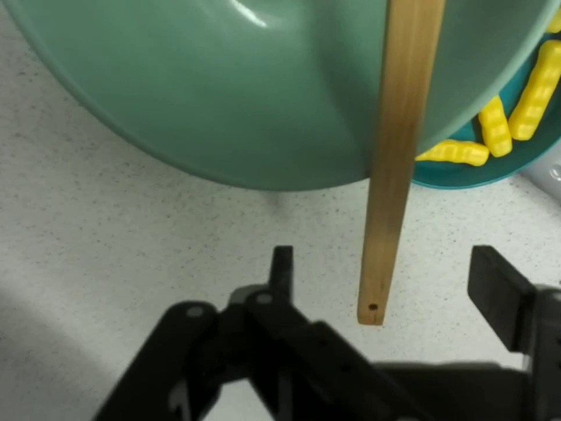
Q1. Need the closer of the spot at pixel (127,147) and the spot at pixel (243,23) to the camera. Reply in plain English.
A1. Between the spot at pixel (127,147) and the spot at pixel (243,23), the one more in the foreground is the spot at pixel (243,23).

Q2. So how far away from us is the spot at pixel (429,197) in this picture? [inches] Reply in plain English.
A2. The scene depth at the spot at pixel (429,197) is 10.8 inches.

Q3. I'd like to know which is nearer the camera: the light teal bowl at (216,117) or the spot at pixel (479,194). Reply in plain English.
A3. Of the spot at pixel (479,194) and the light teal bowl at (216,117), the one nearer the lens is the light teal bowl at (216,117).

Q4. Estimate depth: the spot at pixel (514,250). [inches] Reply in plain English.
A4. The estimated depth of the spot at pixel (514,250) from the camera is 11.9 inches.

